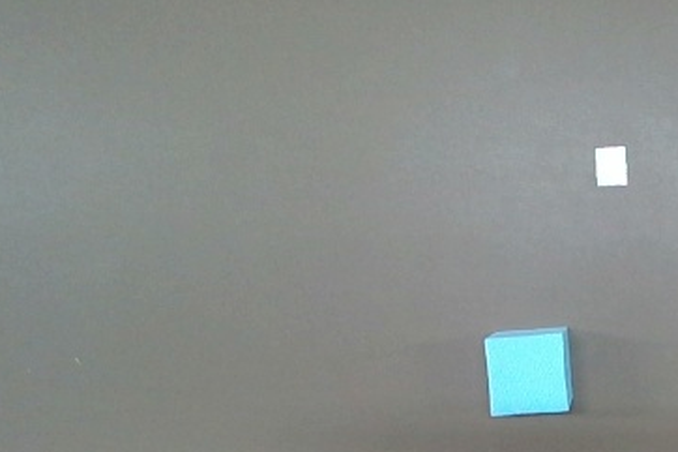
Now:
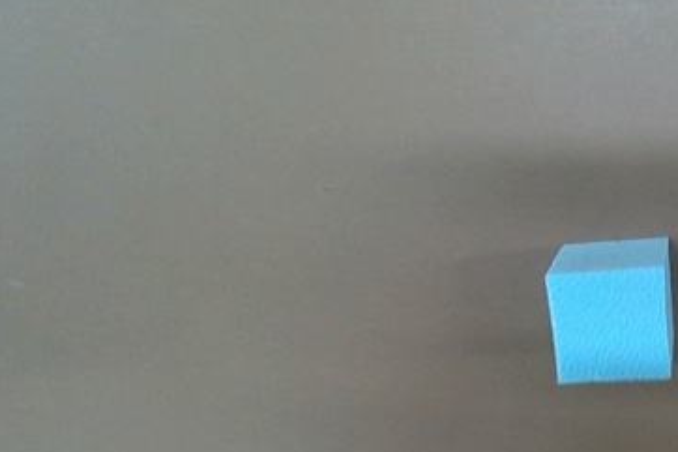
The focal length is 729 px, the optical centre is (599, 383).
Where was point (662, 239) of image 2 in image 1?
[563, 327]
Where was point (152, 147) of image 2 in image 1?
[209, 262]
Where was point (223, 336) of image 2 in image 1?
[237, 401]
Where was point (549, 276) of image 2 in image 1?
[487, 340]
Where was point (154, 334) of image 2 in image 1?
[181, 401]
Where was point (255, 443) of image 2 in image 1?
out of view
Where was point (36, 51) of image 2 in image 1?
[141, 199]
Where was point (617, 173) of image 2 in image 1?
[533, 284]
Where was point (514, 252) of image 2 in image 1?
[462, 337]
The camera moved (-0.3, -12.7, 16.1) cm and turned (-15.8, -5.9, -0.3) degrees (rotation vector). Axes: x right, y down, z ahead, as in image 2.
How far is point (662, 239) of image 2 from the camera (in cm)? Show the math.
Same point in image 1: (563, 327)
Lens distortion: small
Without the rotation = (563, 327) rotated by (15.8, 5.9, 0.3) degrees = (640, 115)
Parallax in y = 115 - 239 = -124 px
Pixels from centre = 115 - 383 = -268 px
Depth = (focal length * move down - pixels from centre * move ahead) / parallax = (729 * (-12.7) - (-268) * 16.1) / (-124) = (-9258.3 - (-4314.8)) / (-124) = -4943.5 / (-124) = 39.9 cm
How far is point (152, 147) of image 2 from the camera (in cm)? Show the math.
Same point in image 1: (209, 262)
Lens distortion: small
Without the rotation = (209, 262) rotated by (15.8, 5.9, 0.3) degrees = (273, 50)
Parallax in x = 273 - 152 = 121 px
Pixels from centre = 273 - 599 = -326 px
Depth = (focal length * move right - pixels from centre * move ahead) / parallax = (729 * (-0.3) - (-326) * 16.1) / 121 = (-218.7 - (-5248.6)) / 121 = 5029.9 / 121 = 41.6 cm
